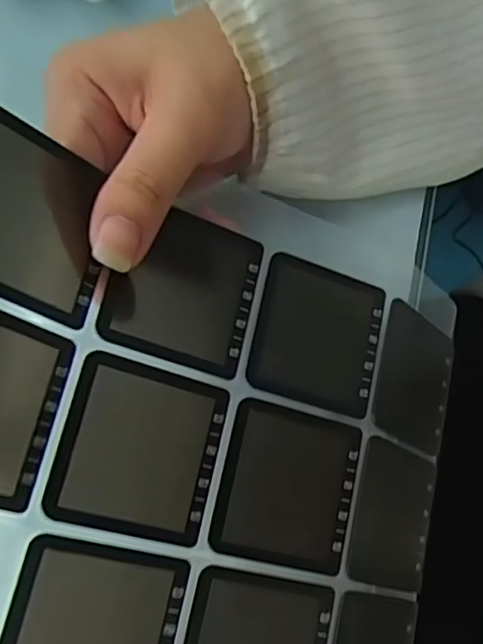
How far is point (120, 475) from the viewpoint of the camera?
0.194m

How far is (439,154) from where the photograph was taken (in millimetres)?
262

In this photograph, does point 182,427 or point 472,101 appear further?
point 472,101

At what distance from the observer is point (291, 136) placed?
23.6 centimetres

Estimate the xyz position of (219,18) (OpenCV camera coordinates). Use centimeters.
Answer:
(-0.6, -10.0, 22.4)

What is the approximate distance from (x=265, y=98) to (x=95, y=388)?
11.6 centimetres

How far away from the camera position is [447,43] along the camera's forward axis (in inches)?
9.56

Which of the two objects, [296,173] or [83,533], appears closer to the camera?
[83,533]

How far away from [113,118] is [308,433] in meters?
0.128

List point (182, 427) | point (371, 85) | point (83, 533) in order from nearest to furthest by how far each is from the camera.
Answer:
point (83, 533) → point (182, 427) → point (371, 85)

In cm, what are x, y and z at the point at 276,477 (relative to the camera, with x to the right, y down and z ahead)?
(1.2, 5.6, 21.0)

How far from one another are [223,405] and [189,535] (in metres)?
0.046

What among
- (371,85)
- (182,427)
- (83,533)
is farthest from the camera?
(371,85)

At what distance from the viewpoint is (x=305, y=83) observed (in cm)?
23.0

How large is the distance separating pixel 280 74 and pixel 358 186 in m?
0.061

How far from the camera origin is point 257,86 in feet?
0.725

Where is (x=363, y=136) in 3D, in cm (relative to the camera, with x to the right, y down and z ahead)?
(5.1, -7.4, 25.7)

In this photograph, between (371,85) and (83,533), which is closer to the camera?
(83,533)

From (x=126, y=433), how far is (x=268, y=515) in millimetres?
56

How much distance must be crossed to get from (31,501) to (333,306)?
12.8 cm

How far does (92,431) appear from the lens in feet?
0.640

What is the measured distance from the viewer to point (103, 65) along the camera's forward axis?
223mm

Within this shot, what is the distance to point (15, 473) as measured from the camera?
0.592ft
